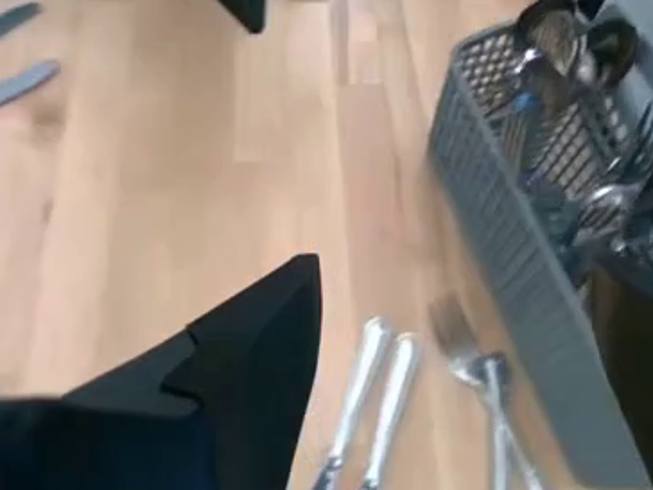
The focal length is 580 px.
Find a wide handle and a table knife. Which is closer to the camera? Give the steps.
Wide handle: pixel (375, 332), depth ≈ 45.3 cm
Table knife: pixel (17, 85), depth ≈ 51.3 cm
Depths: 45.3 < 51.3
Closer to the camera: wide handle
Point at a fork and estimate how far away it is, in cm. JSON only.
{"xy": [479, 368], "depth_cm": 45.4}
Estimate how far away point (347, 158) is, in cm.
52.7
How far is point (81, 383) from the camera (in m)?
0.41
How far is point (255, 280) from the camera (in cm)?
46.5
